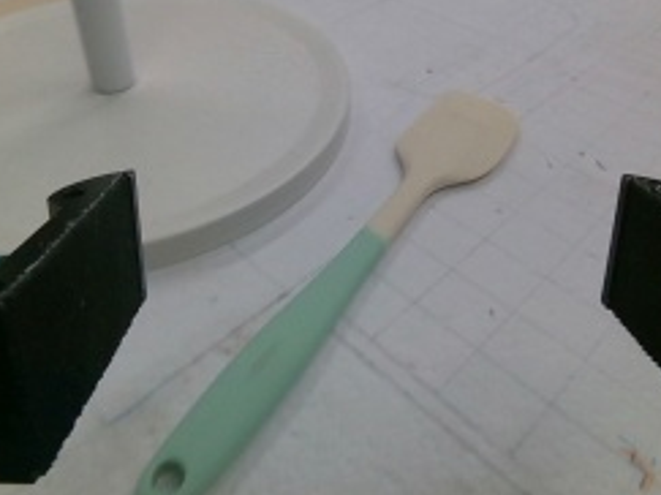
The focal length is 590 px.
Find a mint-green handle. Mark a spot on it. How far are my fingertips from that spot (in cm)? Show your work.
Where the fingertips would meet: pixel (369, 208), depth ~ 11.2 cm
Mint-green handle: pixel (216, 428), depth ~ 14.9 cm
Forward = object depth - fingertip depth = 14.9 - 11.2 = 3.7 cm
Right of the fingertips ~ -3.5 cm
Down from the fingertips ~ 5.8 cm
Straight-line distance = sqrt(forward**2 + right**2 + down**2) = sqrt(3.7**2 + (-3.5)**2 + 5.8**2) = 7.7 cm
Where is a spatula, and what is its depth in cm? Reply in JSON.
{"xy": [458, 140], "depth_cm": 25.3}
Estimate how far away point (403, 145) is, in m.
0.25
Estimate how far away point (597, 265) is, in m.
0.20
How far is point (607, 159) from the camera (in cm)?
24.7
